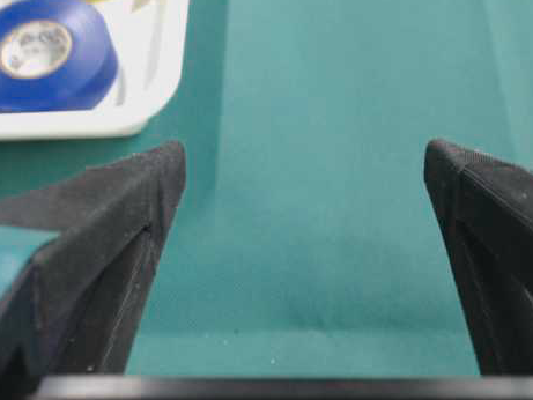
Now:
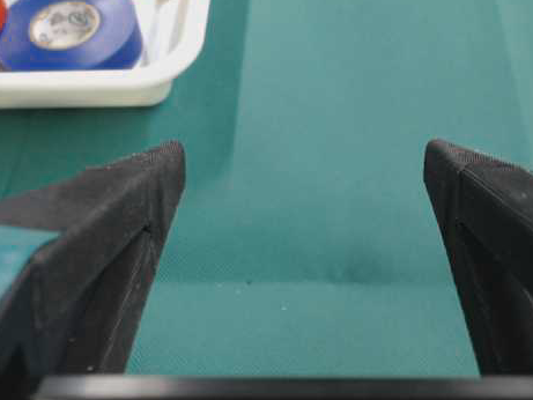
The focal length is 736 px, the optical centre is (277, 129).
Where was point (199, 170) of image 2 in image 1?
[182, 207]
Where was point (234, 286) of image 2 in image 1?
[222, 336]
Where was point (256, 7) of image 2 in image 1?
[235, 18]
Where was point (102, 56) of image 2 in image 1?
[76, 83]
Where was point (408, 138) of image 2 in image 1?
[396, 166]
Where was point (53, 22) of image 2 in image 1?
[23, 43]
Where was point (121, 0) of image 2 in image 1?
[94, 18]
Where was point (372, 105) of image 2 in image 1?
[359, 130]
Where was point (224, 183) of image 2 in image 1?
[209, 221]
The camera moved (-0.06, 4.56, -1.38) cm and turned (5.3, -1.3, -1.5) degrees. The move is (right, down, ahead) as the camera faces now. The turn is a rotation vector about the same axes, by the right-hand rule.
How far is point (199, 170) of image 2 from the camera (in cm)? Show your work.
Match in image 1: (182, 207)
Lens distortion: small
With the camera's turn undone = (182, 207) rotated by (-5.3, 1.3, 1.5) degrees = (195, 274)
Shift in y = 274 - 170 = 104 px
Pixels from centre = 274 - 129 = 145 px
Depth = (focal length · move down - pixels from centre · move ahead) / shift = (736 · 4.56 - 145 · (-1.38)) / 104 = (3356.16 - (-200.1)) / 104 = 3556.26 / 104 = 34.2 cm
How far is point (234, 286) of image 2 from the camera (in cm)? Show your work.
Match in image 1: (222, 336)
Lens distortion: small
With the camera's turn undone = (222, 336) rotated by (-5.3, 1.3, 1.5) degrees = (231, 410)
Shift in y = 410 - 286 = 124 px
Pixels from centre = 410 - 129 = 281 px
Depth = (focal length · move down - pixels from centre · move ahead) / shift = (736 · 4.56 - 281 · (-1.38)) / 124 = (3356.16 - (-387.78)) / 124 = 3743.94 / 124 = 30.2 cm
